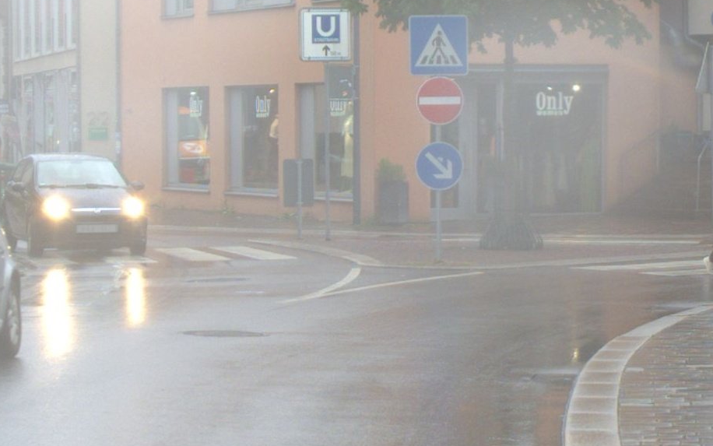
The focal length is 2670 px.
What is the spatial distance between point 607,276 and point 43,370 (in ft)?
45.6

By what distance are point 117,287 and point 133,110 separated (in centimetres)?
2948

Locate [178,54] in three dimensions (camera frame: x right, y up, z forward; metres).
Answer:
(-4.02, 3.78, 60.19)

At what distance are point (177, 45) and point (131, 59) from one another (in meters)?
6.60

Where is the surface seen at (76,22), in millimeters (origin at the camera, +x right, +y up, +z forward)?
(-7752, 5516, 73561)

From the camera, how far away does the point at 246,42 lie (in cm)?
5622

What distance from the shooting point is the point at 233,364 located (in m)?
19.5

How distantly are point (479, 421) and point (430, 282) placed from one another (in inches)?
72.6

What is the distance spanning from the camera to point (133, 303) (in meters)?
37.6

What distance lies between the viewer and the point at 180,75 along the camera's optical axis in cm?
6005

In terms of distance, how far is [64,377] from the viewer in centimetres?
1798

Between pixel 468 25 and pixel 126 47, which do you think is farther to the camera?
pixel 126 47

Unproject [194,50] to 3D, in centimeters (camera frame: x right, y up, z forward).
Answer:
(-361, 380, 5915)

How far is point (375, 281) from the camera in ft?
101

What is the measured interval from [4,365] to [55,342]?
2.45 meters

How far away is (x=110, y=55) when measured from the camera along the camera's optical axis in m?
66.5

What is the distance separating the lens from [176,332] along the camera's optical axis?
22692mm

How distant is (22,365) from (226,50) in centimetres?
3809

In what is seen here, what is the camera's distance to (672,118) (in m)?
51.5
